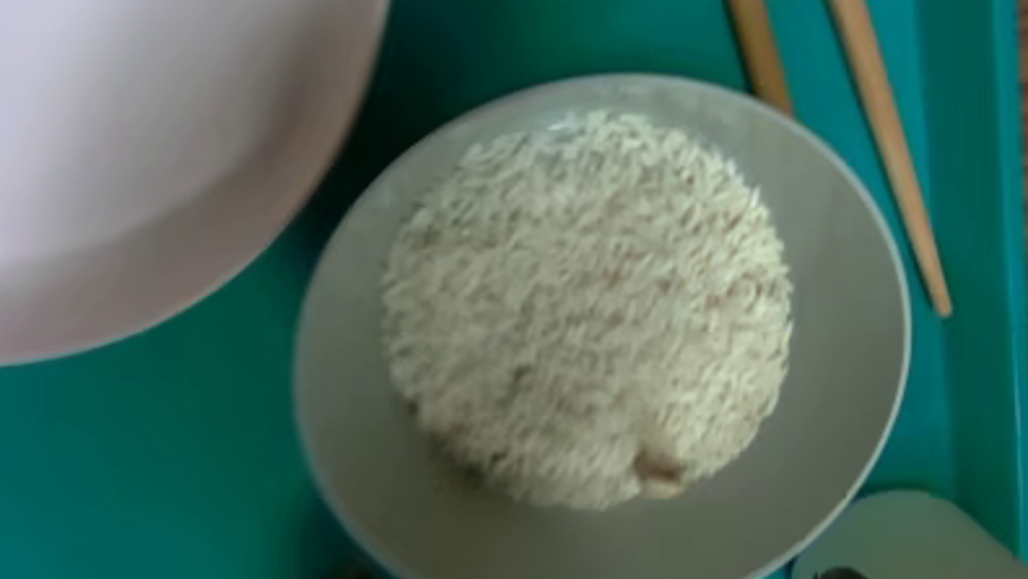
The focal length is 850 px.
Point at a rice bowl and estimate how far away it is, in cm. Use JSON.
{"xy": [351, 432], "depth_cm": 17.5}
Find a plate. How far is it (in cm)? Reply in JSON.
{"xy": [27, 68], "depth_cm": 17.0}
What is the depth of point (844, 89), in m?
0.196
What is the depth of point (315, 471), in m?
0.163
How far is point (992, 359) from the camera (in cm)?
21.7
